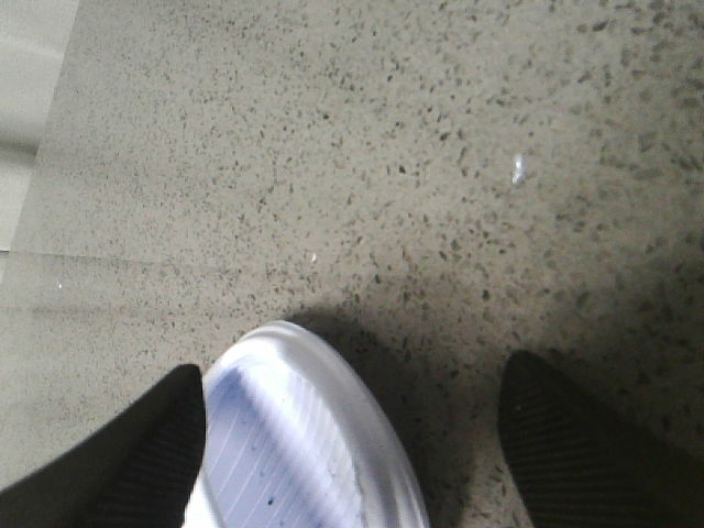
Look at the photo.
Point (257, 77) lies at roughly twenty-two centimetres from the camera.
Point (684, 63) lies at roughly eleven centimetres from the camera.
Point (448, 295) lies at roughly fifteen centimetres from the camera.
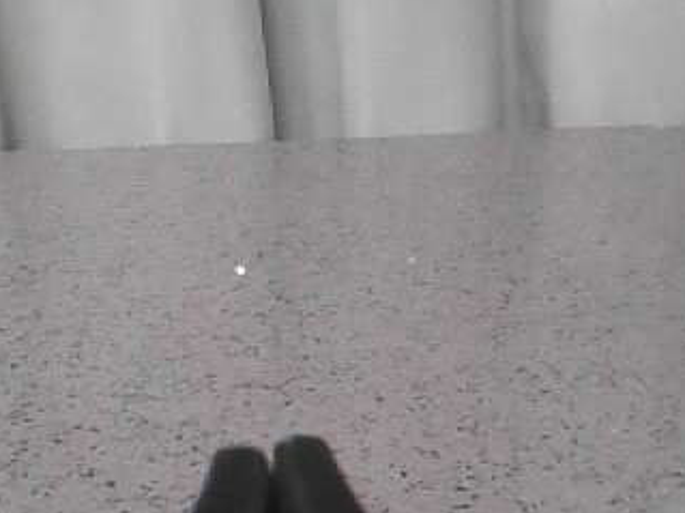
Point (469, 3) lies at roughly sixty-three centimetres from the camera.
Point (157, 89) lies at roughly sixty-three centimetres from the camera.
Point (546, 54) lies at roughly sixty-five centimetres from the camera.
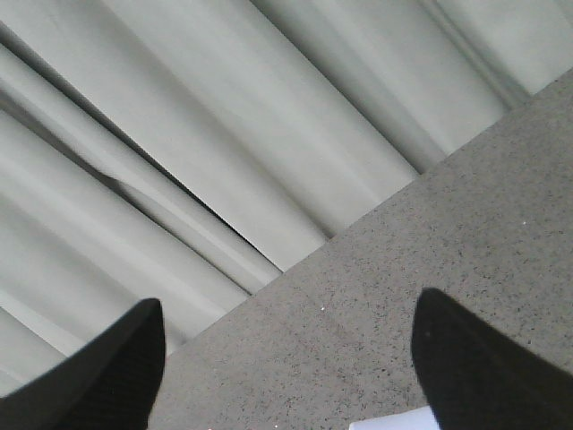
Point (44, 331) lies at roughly seventy-nine centimetres from the camera.
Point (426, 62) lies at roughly fifty-six centimetres from the camera.
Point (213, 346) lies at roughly seventy-one centimetres from the camera.
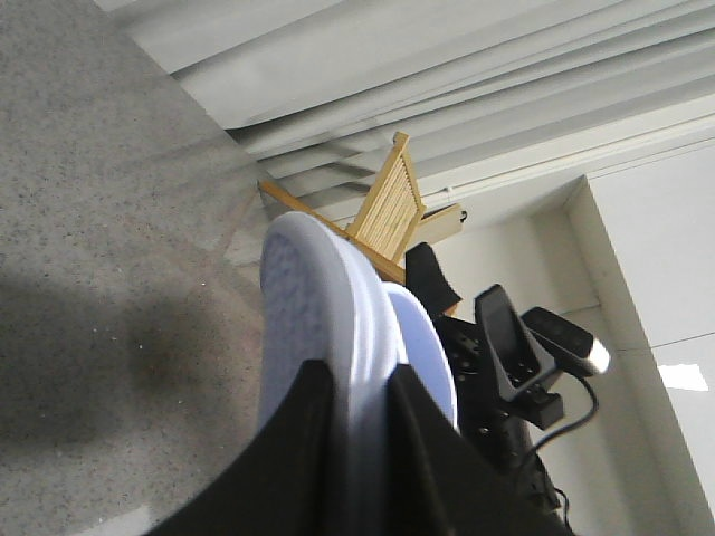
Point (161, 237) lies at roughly fifty-six centimetres from the camera.
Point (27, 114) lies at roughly forty-one centimetres from the camera.
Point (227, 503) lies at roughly seven centimetres from the camera.
